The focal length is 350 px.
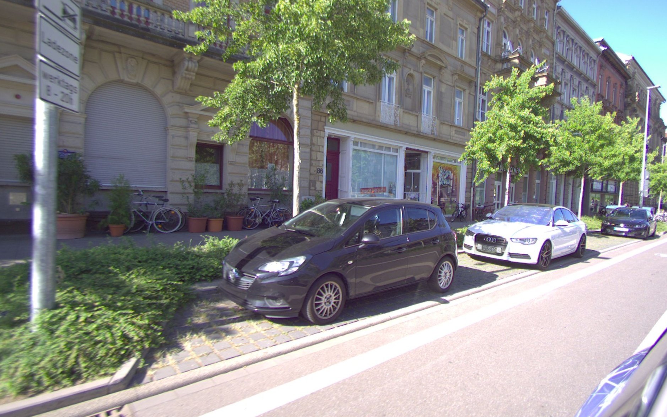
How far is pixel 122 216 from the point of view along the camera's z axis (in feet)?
28.5

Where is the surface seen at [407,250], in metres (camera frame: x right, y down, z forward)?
(1.09, 0.58, 5.14)

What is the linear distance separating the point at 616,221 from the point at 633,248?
5627 millimetres

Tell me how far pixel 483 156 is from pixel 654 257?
18.9 feet

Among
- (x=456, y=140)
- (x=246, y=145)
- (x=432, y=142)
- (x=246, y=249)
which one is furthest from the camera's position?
(x=456, y=140)

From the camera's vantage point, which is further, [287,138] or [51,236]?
[287,138]

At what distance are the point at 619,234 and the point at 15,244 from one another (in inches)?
899

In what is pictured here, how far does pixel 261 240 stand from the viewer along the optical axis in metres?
4.55

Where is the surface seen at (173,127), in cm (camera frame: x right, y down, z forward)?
(-462, -225, 1011)

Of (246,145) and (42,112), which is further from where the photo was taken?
(246,145)

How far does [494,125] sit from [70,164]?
13.4 m

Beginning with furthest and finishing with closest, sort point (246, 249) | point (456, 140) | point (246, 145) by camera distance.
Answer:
1. point (456, 140)
2. point (246, 145)
3. point (246, 249)

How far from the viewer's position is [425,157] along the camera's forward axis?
61.3 ft

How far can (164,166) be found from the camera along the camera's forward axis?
10283 mm

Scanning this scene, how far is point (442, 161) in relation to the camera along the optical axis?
1944 cm

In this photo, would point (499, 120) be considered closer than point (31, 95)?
No

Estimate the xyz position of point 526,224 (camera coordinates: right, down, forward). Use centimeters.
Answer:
(463, 36, 851)

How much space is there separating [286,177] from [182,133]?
3489mm

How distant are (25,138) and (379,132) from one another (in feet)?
39.4

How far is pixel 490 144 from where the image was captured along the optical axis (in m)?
13.3

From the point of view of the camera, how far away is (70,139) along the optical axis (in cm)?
859

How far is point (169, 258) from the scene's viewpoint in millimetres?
5350

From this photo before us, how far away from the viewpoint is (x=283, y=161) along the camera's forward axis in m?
13.5
